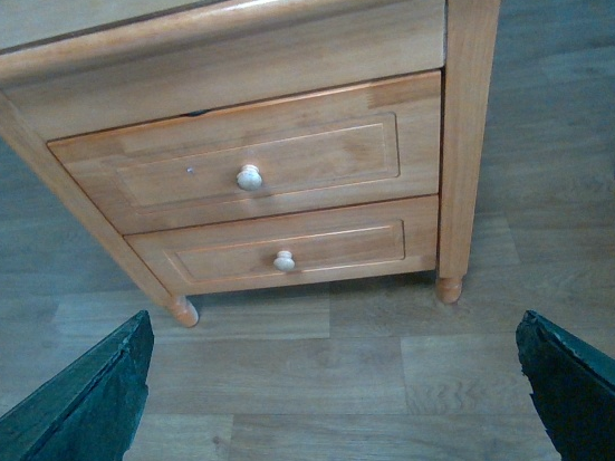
Query: Report the depth value at the point at column 270, row 363.
Result: About 65.8 cm
Query: The point at column 587, row 154 vs the point at column 263, row 37, which is nearer the lens?
Result: The point at column 263, row 37
Query: Determine whether the point at column 399, row 106 is located at a distance greater than 20 cm from the camera.
Result: Yes
